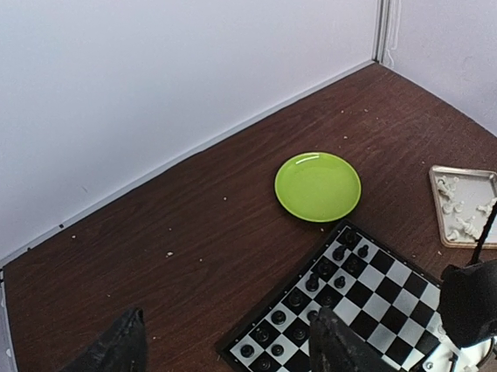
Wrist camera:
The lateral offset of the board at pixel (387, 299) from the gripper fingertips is 22 cm to the right.
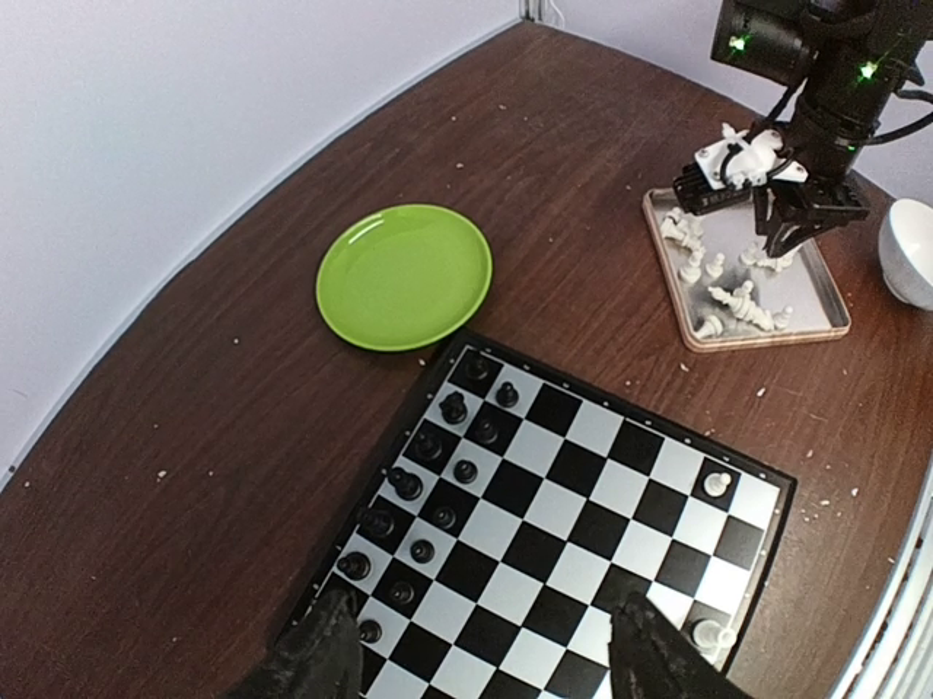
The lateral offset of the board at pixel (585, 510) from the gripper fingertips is 7 cm to the right.
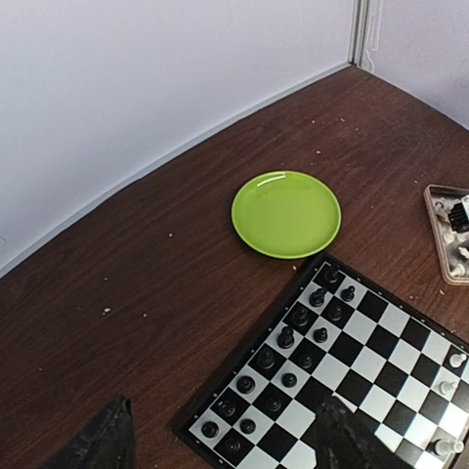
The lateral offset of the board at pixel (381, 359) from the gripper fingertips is 17 cm to the right.
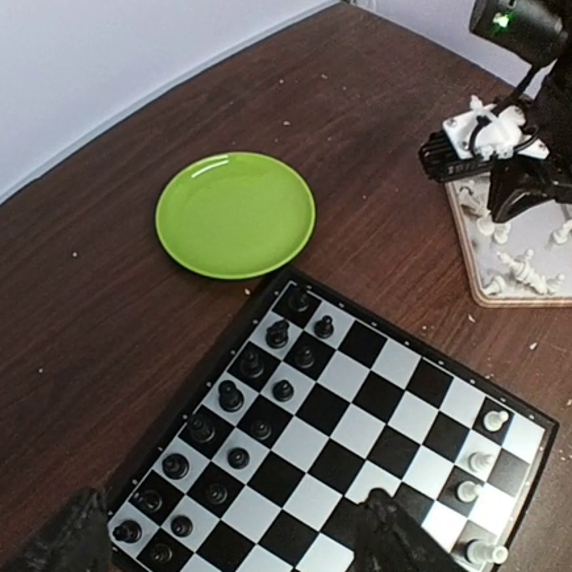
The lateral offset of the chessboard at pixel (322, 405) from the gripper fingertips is 7 cm to the right.
